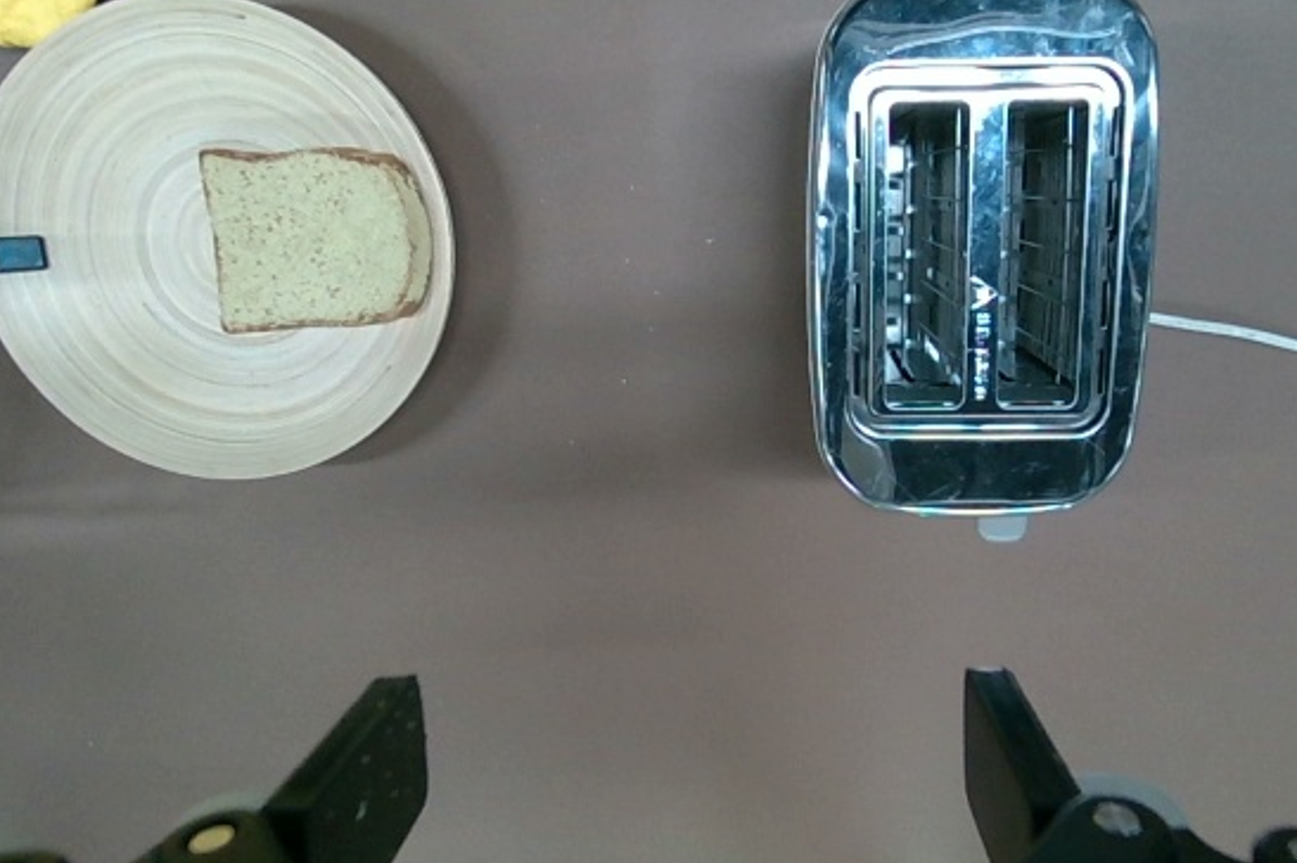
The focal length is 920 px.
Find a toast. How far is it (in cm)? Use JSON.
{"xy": [318, 238], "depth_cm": 57.4}
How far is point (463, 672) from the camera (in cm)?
65.8
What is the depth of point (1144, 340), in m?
0.420
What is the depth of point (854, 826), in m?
0.667
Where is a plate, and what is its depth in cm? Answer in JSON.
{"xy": [131, 354], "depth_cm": 60.6}
